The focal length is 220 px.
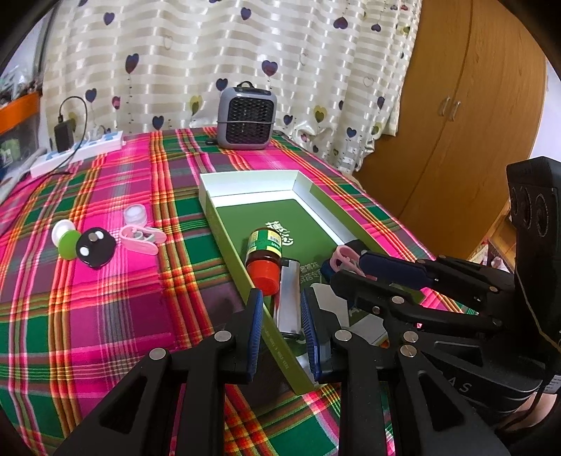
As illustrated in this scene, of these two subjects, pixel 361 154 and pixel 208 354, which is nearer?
pixel 208 354

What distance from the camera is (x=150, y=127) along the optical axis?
50.4 centimetres

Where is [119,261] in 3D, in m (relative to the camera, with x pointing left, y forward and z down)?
(0.156, 0.166, 0.022)

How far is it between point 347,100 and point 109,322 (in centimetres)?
102.6

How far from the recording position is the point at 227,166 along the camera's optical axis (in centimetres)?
35.1

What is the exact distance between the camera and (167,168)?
1.009 feet

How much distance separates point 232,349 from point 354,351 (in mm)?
46

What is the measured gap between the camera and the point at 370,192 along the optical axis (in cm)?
105.0

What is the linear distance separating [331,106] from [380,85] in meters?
0.273

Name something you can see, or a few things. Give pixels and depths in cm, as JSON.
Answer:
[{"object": "silver lighter", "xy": [289, 298], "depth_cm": 17.4}]

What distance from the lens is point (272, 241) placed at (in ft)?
0.610

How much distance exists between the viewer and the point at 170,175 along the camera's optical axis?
295 millimetres

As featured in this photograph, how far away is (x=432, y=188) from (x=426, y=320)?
940 mm

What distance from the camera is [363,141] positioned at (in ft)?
2.931

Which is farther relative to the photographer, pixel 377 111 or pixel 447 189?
pixel 377 111

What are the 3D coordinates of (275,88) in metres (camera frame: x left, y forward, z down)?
(0.017, 0.646, -0.544)

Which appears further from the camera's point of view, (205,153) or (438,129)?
(438,129)

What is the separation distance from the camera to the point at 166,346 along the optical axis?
0.419 ft
